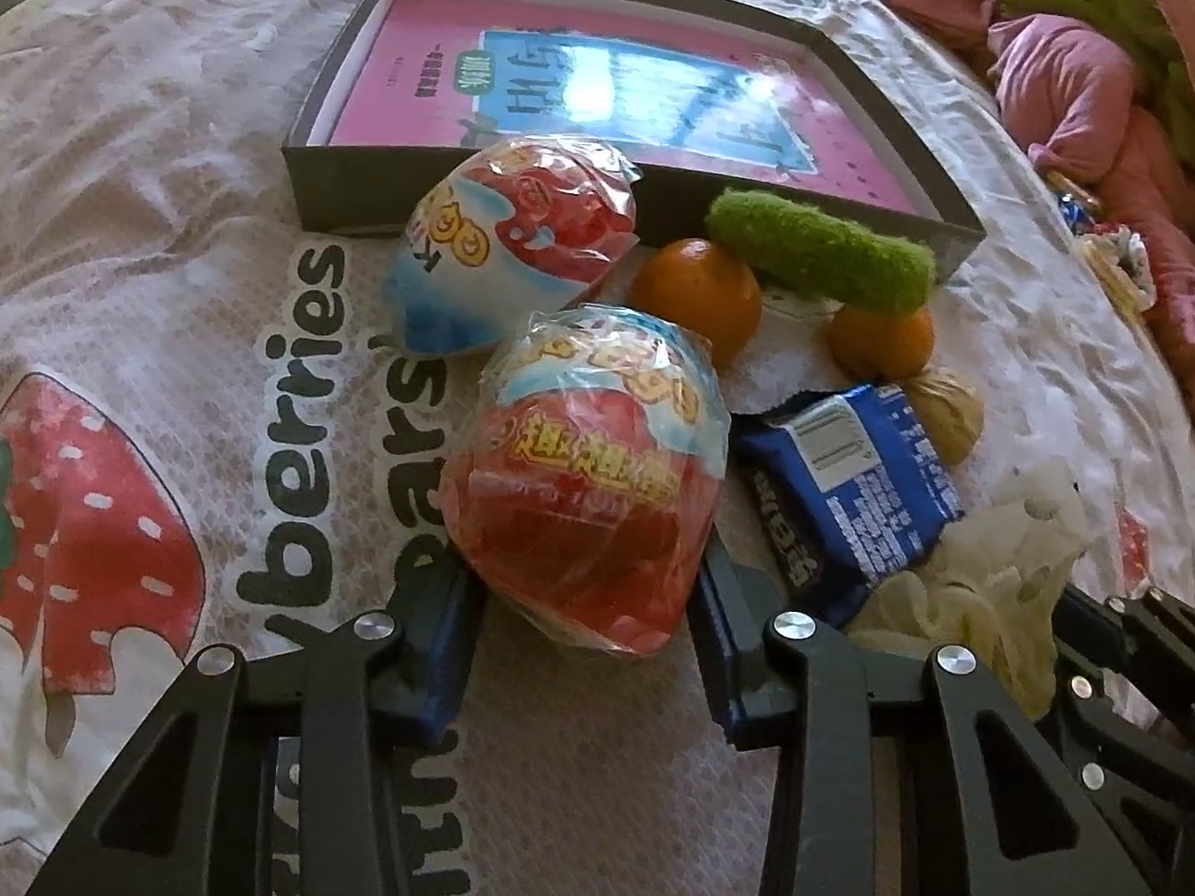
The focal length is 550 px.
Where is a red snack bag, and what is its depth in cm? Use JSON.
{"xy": [589, 471], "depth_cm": 8.7}
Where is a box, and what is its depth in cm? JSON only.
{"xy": [630, 88], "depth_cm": 25.3}
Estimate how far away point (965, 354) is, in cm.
20.6
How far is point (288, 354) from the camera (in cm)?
13.9
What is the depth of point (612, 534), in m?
0.086
